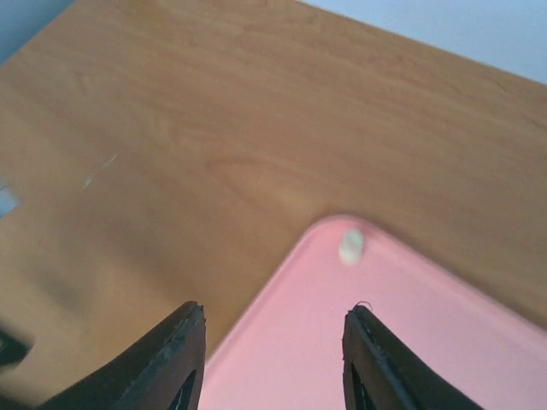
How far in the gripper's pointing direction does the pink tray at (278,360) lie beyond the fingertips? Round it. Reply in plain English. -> To be level with the pink tray at (278,360), the gripper must still advance 9 cm.
